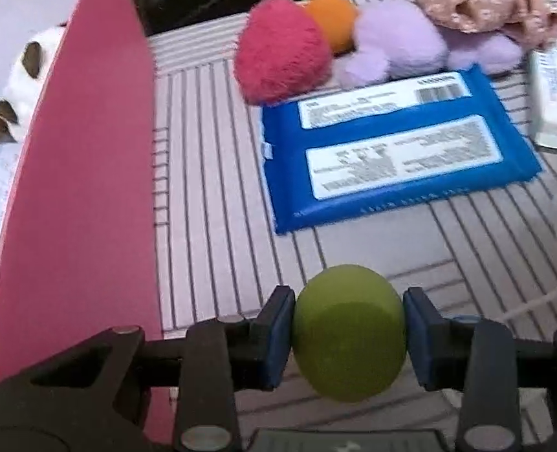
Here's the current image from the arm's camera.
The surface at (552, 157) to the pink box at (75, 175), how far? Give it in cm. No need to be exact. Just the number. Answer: 23
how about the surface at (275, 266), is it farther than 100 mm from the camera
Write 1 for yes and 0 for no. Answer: 1
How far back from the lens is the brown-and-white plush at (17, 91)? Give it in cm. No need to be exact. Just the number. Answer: 25
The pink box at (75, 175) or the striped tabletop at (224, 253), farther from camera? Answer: striped tabletop
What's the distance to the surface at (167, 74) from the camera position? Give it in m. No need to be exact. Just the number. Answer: 0.33
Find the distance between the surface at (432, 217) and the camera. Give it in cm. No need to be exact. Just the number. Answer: 22
